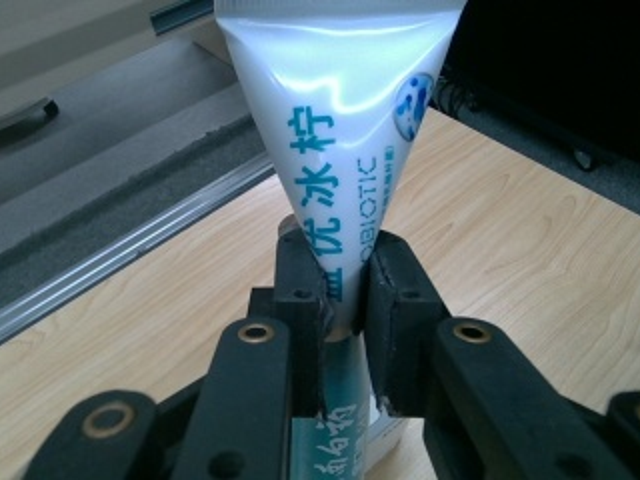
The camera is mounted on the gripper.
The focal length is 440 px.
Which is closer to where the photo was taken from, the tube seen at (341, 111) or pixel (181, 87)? The tube seen at (341, 111)
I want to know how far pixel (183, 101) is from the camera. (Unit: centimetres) 164.2 centimetres
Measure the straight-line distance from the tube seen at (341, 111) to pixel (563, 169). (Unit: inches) 57.3 inches
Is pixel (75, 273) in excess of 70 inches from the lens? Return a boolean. False
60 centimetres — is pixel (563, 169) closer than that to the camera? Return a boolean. False
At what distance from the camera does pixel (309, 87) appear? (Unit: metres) 0.072 metres
